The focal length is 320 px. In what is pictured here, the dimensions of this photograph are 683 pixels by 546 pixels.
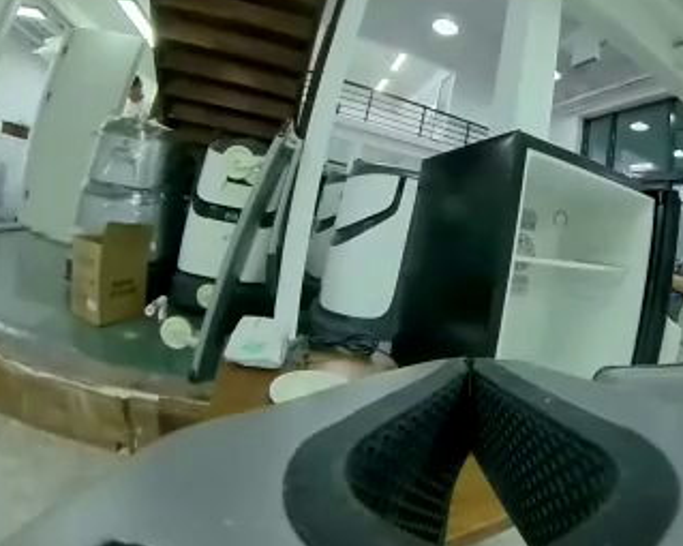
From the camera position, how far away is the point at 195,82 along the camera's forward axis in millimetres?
3249

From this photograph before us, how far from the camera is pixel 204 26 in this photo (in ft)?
8.788

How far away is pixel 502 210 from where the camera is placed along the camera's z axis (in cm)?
47.1

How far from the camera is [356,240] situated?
6.756 ft

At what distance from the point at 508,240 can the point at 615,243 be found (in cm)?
47.1

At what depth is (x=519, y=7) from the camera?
4.816ft

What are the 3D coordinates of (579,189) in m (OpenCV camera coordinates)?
(0.530, -0.179, 0.579)

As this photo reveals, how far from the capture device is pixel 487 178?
511 millimetres

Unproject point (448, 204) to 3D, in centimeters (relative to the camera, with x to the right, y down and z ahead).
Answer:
(21.5, -13.9, 63.1)

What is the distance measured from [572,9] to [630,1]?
687 millimetres

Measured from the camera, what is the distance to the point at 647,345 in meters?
0.589

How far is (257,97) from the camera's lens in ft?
10.890

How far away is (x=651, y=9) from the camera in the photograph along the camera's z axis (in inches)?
53.95

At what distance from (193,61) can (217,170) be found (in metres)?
1.658

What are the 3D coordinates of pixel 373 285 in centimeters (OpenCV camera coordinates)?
(20.6, 8.7, 217.9)

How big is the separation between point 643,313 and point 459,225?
56.8 centimetres
